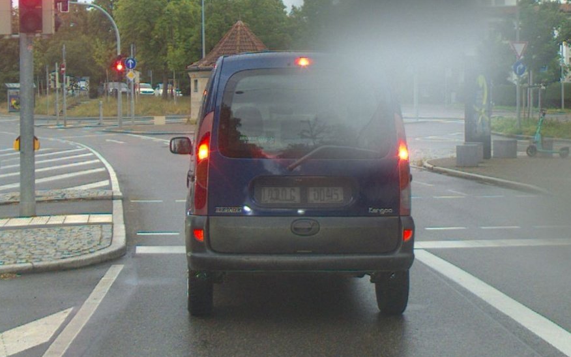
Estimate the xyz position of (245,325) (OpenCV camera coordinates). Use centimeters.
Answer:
(-27, 94, 713)

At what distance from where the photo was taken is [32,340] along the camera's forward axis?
6959 mm

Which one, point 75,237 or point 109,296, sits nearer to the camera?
point 109,296

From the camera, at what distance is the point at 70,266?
9642 millimetres

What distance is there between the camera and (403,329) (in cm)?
728

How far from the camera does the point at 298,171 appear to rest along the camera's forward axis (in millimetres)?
7108

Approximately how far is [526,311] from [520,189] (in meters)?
10.6

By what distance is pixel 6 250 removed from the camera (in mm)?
10321

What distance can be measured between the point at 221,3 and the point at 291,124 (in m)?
73.2

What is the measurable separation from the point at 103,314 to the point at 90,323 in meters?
0.22

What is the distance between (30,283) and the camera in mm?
9184

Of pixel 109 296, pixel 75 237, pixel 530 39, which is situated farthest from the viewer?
pixel 530 39

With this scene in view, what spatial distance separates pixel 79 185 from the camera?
19.5 metres

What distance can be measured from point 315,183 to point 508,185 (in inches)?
496

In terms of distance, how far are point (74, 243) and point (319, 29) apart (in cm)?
6891

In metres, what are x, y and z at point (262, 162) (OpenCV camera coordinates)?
(-0.15, -0.10, 7.07)

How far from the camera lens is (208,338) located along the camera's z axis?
7.03m

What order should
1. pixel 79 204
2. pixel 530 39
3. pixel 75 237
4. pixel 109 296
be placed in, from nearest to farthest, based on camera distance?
pixel 109 296, pixel 75 237, pixel 79 204, pixel 530 39

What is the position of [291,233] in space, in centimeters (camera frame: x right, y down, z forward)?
(4, 35, 709)

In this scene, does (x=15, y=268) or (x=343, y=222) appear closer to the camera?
(x=343, y=222)

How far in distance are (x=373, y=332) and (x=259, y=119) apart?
1563 mm

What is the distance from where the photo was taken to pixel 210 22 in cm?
7781

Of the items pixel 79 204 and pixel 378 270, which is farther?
pixel 79 204
